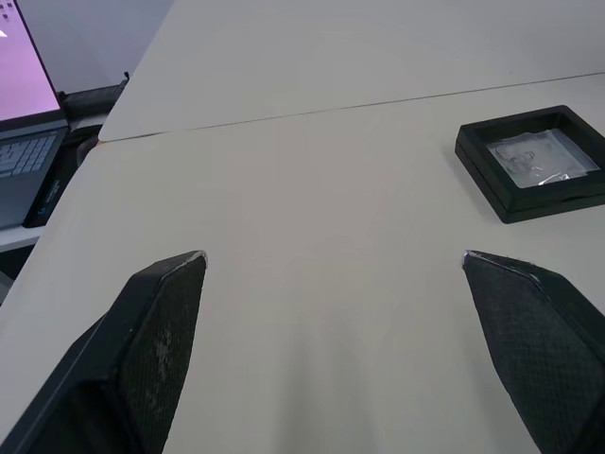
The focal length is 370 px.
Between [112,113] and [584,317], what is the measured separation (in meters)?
0.39

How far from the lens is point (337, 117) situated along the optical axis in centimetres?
29.0

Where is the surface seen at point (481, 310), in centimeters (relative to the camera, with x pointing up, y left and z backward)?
(-2.1, -4.4, -9.1)

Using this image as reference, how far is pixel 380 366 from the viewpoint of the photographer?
0.16 m

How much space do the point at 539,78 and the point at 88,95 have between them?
729 mm

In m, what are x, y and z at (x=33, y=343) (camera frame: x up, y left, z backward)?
(-0.062, 0.138, -0.190)

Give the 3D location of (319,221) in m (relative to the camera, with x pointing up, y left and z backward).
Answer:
(0.001, -0.010, -0.218)

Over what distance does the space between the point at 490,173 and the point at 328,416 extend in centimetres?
15.0

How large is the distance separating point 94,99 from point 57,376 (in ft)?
2.44

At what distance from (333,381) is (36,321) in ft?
0.54

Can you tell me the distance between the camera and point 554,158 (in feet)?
0.71

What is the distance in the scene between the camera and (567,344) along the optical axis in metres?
0.06

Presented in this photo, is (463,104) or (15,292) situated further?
(463,104)

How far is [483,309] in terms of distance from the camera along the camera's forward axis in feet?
0.29

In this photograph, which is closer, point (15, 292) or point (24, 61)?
point (15, 292)

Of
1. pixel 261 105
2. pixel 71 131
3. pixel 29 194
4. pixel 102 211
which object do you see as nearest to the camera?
pixel 102 211

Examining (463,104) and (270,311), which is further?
(463,104)

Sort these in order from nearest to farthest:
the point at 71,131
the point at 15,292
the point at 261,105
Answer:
1. the point at 15,292
2. the point at 261,105
3. the point at 71,131

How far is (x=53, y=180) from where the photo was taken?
1.849 feet

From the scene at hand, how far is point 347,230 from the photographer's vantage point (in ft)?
0.69

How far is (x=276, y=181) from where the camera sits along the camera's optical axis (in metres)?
0.25

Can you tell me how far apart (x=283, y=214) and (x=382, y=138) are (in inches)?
3.68

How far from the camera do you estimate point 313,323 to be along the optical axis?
0.572 ft
